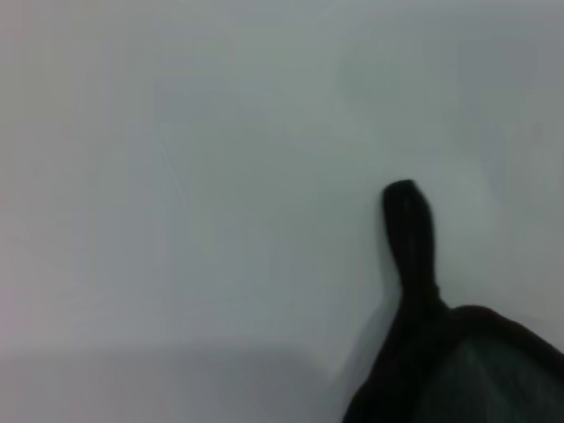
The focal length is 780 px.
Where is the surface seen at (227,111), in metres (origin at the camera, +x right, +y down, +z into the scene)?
(-0.018, -0.032, 0.253)

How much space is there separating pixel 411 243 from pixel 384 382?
45 millimetres

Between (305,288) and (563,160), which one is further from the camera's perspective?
(563,160)

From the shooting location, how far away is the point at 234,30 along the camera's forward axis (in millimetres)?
268

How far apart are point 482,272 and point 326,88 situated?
8.0 centimetres

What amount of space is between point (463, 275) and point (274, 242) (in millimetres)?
58

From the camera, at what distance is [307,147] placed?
250mm

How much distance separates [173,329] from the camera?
0.719ft

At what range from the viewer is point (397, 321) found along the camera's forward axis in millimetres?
226

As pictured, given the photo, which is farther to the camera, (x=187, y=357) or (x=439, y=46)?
(x=439, y=46)

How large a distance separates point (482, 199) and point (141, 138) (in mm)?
110

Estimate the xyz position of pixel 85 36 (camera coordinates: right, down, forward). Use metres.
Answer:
(-0.065, -0.058, 0.261)

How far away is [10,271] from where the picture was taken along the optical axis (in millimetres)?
223

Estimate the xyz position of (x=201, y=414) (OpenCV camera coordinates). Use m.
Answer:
(-0.021, 0.054, 0.210)

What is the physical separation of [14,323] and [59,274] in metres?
0.02

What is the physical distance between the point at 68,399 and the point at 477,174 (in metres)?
0.14

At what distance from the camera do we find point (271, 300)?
0.23 m

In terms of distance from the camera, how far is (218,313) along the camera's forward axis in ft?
0.73

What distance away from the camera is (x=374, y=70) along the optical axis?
26.6 centimetres

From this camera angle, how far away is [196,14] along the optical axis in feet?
0.88

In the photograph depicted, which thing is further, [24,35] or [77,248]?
[24,35]
